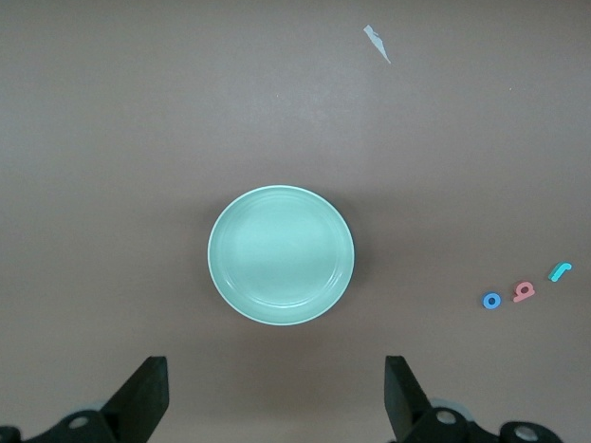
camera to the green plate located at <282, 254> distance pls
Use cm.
51.8 cm
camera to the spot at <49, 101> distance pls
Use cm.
48.3 cm
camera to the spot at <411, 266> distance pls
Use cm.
52.1 cm
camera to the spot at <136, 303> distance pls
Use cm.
54.1 cm
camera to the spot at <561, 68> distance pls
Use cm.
46.3 cm
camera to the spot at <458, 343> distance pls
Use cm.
54.5 cm
